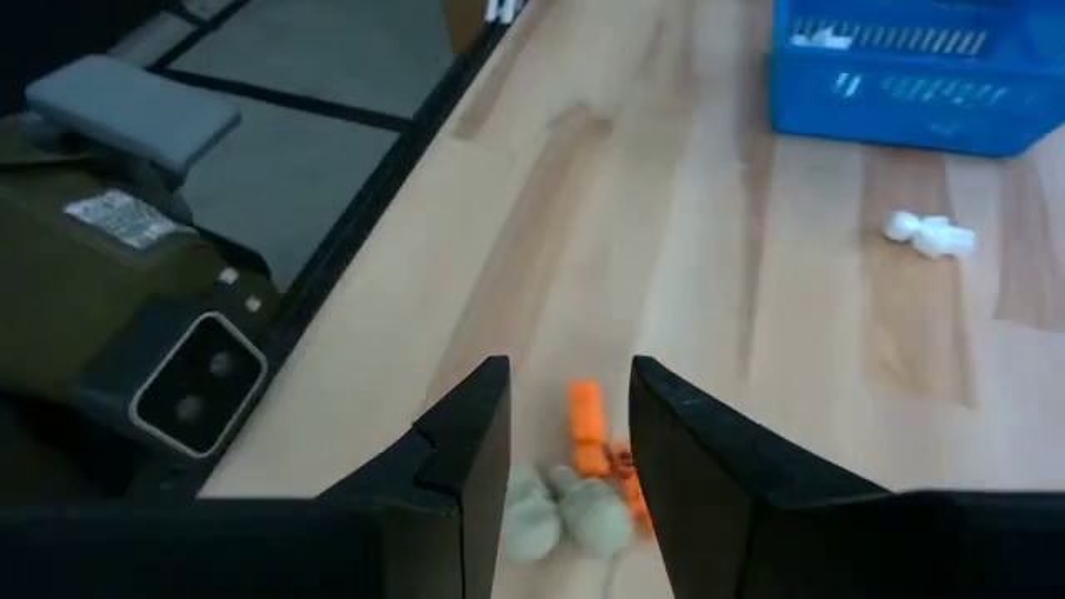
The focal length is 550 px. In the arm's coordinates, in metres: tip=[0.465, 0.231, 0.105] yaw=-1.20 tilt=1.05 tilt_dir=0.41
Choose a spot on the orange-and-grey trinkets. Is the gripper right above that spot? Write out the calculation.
Orange-and-grey trinkets: at (573, 490)
Going straight down, the gripper lands at: (581, 519)
Offset right in the image ≈ -0.003 m
Offset up in the image ≈ 0.010 m
Image right, in the arm's axes = (cos(yaw), sin(yaw)) = (cos(-1.20), sin(-1.20)) = (0.362, -0.932)
Image up, in the arm's axes = (-sin(yaw), cos(yaw)) = (0.932, 0.362)
Move = offset right × image right + offset up × image up = -0.003 × (0.362, -0.932) + 0.010 × (0.932, 0.362) = (0.008, 0.006) m
New position = tip + move = (0.465, 0.231) + (0.008, 0.006) = (0.473, 0.237) m
Length of the move = √(0.008² + 0.006²) = 0.010 m
Lined up (within 0.02 m)? 0.010 < 0.02, so yes
